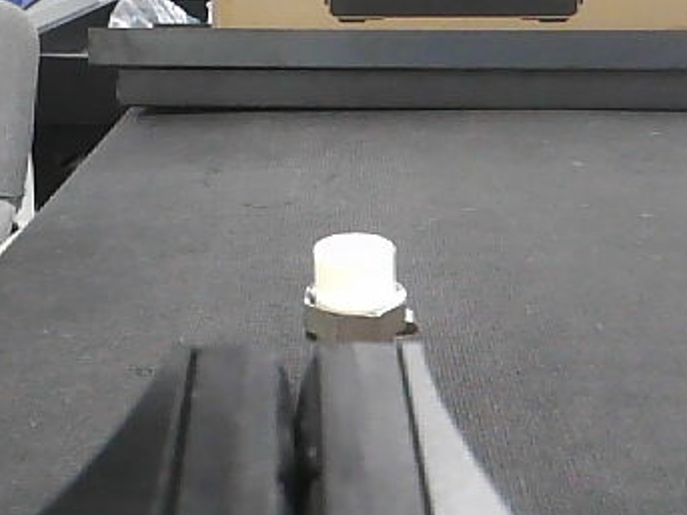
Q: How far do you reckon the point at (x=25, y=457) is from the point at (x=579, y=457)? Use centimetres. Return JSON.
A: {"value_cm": 22.8}
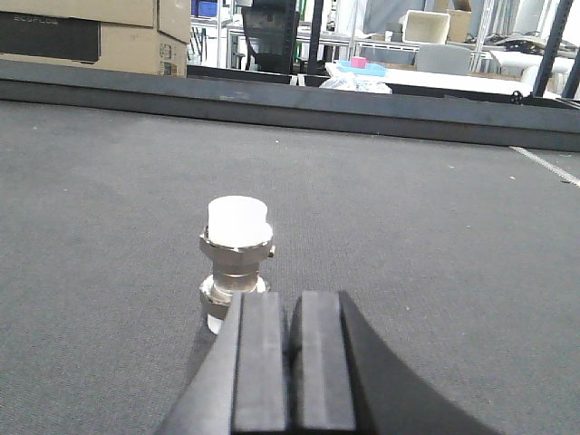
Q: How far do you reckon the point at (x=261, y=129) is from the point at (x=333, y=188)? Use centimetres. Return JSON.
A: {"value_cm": 30.4}
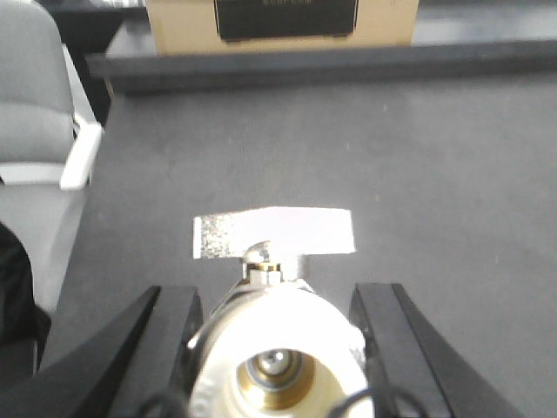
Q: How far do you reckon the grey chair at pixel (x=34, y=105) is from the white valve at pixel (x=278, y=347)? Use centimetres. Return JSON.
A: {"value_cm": 109.9}
